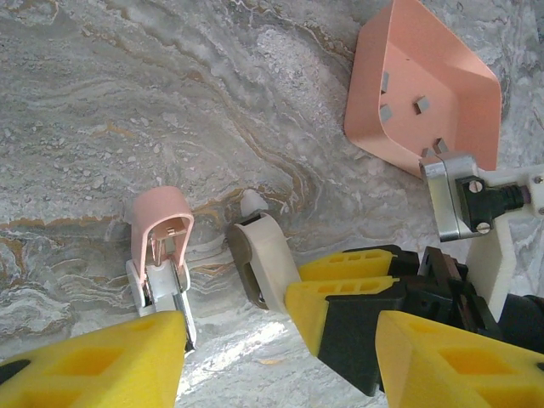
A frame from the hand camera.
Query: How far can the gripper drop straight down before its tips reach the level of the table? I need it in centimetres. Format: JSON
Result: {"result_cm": 12.6}
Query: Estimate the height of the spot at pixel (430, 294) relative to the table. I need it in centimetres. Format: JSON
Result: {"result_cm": 11.2}
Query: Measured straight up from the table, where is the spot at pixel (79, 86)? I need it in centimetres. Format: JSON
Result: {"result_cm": 0.0}
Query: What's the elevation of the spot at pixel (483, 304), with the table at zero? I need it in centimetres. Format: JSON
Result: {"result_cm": 12.6}
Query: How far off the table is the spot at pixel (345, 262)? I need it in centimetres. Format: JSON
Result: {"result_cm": 4.8}
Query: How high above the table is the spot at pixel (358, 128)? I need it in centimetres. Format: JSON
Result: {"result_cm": 1.8}
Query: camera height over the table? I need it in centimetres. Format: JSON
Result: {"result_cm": 20.5}
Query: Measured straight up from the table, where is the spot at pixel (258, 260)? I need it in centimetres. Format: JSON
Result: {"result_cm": 2.9}
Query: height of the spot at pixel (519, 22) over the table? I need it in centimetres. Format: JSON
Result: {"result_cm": 0.0}
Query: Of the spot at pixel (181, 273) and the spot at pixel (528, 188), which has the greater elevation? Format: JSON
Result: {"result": "spot at pixel (528, 188)"}
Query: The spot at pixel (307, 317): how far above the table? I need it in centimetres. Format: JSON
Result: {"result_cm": 5.9}
